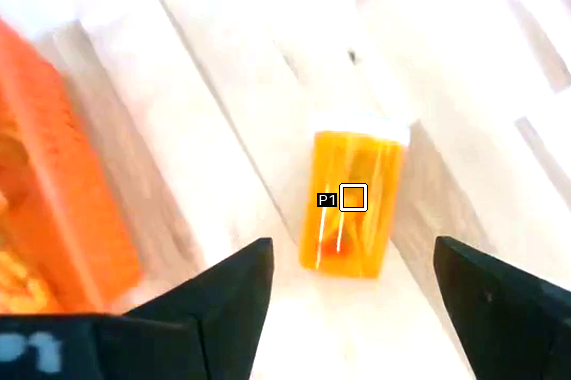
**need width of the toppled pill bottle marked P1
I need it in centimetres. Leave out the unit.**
4.0

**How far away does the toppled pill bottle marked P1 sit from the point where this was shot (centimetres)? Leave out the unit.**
15.3

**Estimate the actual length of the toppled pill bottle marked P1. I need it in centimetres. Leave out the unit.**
6.5

